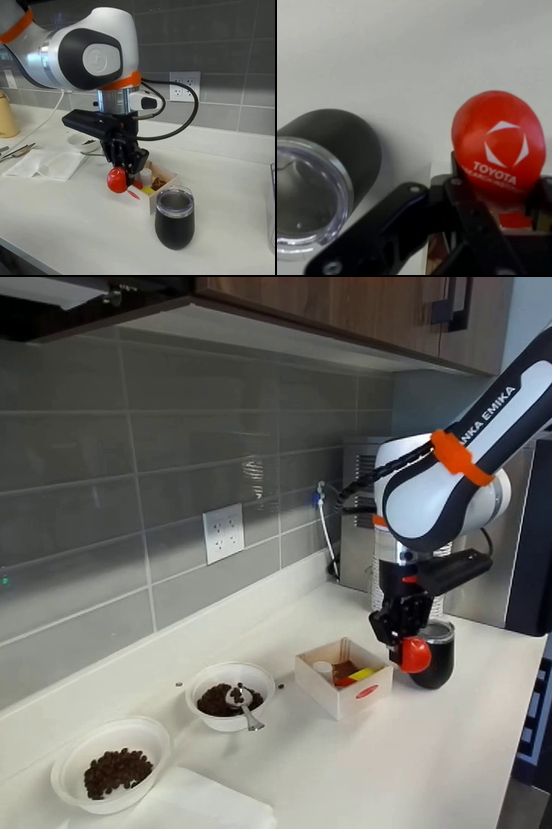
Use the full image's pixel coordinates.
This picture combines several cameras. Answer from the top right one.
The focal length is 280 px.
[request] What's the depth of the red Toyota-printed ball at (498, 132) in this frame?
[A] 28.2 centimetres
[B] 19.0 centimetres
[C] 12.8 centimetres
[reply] C
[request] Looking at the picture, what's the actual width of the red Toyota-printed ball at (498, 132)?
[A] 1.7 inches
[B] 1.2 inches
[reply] A
